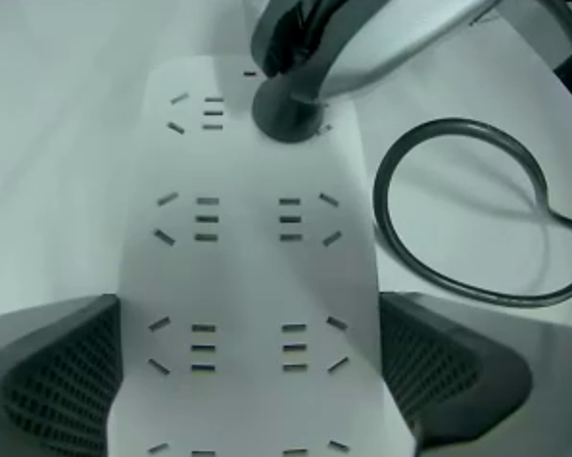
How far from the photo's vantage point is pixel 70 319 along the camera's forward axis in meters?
0.07

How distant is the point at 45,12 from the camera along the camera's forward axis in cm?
12.8

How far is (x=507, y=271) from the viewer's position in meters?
0.14

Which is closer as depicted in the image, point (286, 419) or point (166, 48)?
point (286, 419)

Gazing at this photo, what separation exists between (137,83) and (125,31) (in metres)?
0.05

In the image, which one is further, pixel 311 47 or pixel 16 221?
pixel 16 221

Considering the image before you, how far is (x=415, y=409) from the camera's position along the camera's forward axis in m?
0.08

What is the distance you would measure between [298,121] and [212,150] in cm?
3.3

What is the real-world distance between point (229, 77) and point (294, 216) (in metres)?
0.06

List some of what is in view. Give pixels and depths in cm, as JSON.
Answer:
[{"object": "power strip", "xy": [246, 323], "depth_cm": 9.3}, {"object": "plug", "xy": [290, 114], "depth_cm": 9.4}]

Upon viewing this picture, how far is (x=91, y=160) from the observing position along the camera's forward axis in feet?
0.39

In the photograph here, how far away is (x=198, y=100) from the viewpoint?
0.10 m

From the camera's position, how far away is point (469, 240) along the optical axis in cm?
14.1

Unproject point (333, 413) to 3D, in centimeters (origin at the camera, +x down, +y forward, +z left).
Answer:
(6.2, 9.3, -1.6)

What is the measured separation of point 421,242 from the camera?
13.7cm

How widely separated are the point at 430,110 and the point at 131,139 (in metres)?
0.17

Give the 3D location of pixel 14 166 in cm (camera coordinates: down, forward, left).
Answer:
(-2.5, 11.2, 14.2)
